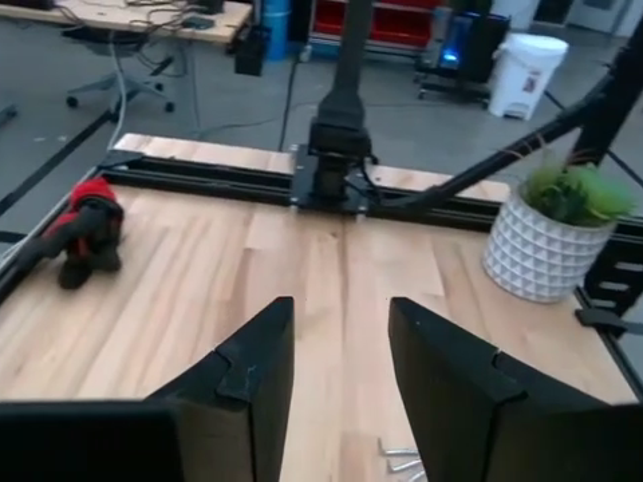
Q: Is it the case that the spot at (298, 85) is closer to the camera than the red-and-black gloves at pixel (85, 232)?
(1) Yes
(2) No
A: 2
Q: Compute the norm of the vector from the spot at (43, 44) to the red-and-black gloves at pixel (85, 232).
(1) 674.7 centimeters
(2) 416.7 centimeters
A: 2
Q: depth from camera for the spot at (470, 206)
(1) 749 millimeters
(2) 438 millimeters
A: 1
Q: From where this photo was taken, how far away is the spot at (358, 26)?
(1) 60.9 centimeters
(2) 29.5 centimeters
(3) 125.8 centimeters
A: 1
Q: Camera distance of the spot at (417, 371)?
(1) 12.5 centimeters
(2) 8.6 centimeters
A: 2
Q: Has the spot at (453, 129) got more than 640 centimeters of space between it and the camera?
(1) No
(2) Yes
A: 1
